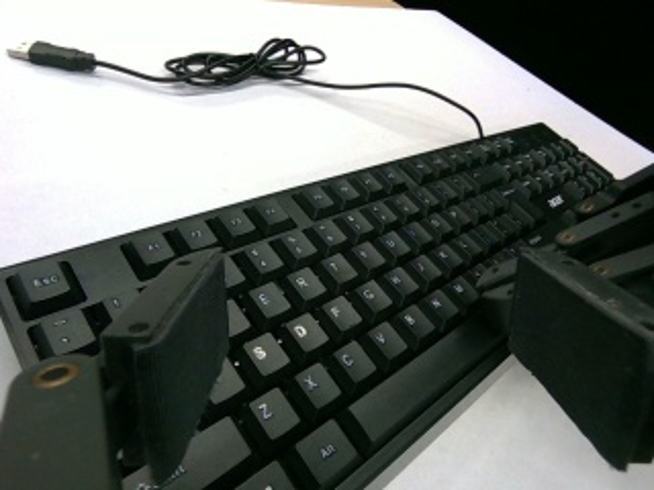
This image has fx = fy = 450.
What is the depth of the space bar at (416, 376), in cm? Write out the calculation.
True size: about 1.7 cm
Edge pixels: (406, 364), (435, 399)
Size in pixels = sqrt((435 - 406)^2 + (399 - 364)^2) = 45 px
Distance = focal length * true size / size in pixels = 450 * 1.7 / 45 = 17.0 cm
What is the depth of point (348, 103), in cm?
35.8
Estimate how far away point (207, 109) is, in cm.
29.0
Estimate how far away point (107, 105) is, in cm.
26.1
